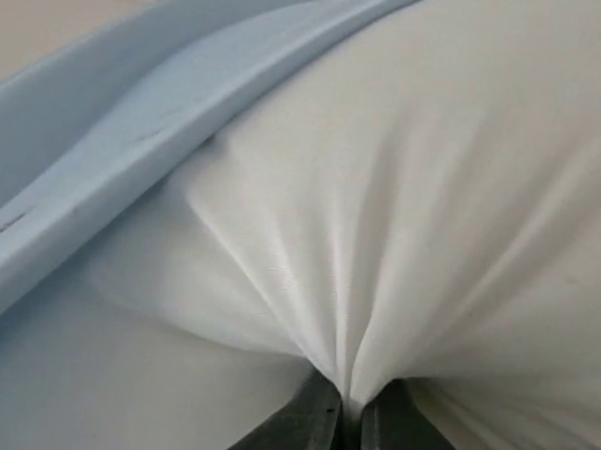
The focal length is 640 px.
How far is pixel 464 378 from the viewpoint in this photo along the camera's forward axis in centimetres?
12.6

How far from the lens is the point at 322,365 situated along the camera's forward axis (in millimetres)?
129

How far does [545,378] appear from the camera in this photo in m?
0.131

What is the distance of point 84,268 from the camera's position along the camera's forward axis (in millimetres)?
208

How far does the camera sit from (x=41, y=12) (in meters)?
0.816

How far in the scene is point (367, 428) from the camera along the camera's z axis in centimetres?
9.3

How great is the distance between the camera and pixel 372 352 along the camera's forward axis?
123mm

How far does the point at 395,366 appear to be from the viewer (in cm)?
12.1

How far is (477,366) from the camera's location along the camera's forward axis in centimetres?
12.8
